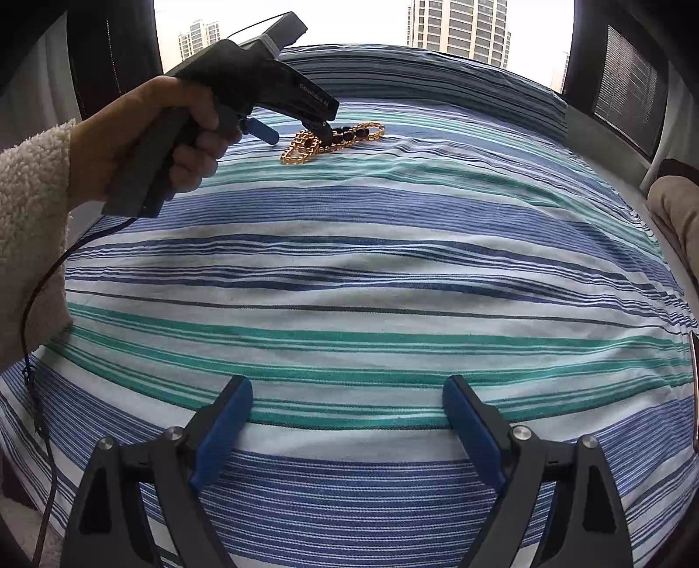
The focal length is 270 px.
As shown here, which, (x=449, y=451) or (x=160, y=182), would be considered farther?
(x=160, y=182)

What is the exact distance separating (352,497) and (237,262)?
0.145m

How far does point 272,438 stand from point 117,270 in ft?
0.623

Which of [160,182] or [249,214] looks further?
[249,214]

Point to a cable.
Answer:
(27, 309)

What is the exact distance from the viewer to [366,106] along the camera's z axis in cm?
38.4

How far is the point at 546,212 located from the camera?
7.83 inches

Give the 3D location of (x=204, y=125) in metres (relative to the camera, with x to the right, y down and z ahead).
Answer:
(-0.094, -0.117, 0.130)

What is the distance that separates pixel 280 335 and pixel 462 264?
4.54 inches

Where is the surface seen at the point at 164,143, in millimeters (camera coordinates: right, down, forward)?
(-115, -100, 118)

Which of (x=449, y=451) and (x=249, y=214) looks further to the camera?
(x=249, y=214)

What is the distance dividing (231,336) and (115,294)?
11.9cm

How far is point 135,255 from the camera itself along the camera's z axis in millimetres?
171

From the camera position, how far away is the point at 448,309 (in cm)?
13.7

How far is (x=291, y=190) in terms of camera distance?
0.208 metres

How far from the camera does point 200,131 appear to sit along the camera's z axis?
0.443 feet

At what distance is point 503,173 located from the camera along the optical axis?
23.8 centimetres

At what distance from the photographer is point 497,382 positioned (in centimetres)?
11.2
